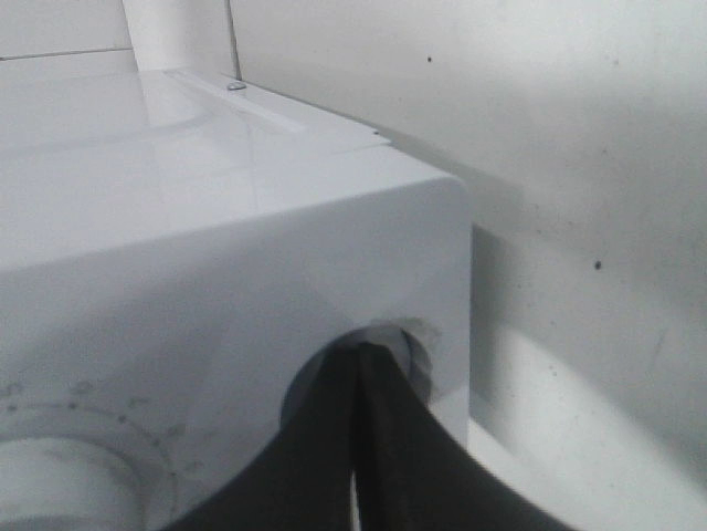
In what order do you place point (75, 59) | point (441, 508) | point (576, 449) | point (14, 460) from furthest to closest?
1. point (75, 59)
2. point (576, 449)
3. point (14, 460)
4. point (441, 508)

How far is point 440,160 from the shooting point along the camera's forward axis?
153mm

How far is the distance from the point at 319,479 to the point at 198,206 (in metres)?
0.05

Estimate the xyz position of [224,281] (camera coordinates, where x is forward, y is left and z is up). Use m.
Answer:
(0.095, 0.022, -0.006)

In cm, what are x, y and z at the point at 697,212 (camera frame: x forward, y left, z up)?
(9.0, -5.5, 0.5)

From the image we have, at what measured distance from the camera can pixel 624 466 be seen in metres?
0.12

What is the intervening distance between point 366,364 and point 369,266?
0.062ft

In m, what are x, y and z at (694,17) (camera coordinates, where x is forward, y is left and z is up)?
(0.083, -0.051, 0.034)

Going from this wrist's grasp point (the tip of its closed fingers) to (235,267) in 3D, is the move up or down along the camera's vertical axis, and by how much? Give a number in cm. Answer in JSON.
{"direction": "up", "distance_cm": 2.7}

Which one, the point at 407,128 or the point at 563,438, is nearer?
the point at 563,438

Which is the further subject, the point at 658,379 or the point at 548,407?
the point at 548,407

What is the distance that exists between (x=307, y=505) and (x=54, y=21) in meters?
0.87

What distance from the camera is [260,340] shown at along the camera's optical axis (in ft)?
0.33

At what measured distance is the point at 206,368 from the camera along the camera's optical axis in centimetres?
9.9

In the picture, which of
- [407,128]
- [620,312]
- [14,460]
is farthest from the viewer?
[407,128]

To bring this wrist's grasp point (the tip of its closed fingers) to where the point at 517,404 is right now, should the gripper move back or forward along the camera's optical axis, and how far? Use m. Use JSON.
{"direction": "forward", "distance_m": 0.026}

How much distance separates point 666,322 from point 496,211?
0.05 meters

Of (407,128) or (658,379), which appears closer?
(658,379)

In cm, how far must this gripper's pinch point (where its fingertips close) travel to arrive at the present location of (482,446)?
6.5

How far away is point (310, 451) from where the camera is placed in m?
0.08

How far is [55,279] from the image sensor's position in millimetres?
83

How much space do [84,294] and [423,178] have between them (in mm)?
64

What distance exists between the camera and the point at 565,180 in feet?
0.38

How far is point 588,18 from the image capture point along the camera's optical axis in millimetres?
101

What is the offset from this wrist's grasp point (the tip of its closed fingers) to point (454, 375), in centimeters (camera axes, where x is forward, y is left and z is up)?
(0.7, -2.3, 0.1)

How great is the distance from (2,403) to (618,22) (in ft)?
0.39

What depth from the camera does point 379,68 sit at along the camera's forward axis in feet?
0.58
